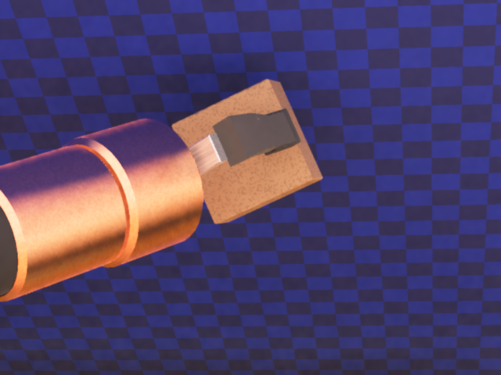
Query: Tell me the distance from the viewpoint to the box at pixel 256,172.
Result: around 32.6 inches
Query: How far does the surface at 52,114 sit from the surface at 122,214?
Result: around 7.4 inches
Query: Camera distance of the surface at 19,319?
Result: around 44.5 inches
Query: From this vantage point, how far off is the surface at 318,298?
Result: around 42.5 inches
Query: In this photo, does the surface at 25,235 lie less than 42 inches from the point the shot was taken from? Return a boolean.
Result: true
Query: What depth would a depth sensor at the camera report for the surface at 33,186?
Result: around 28.0 inches
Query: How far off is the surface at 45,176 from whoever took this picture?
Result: around 28.4 inches
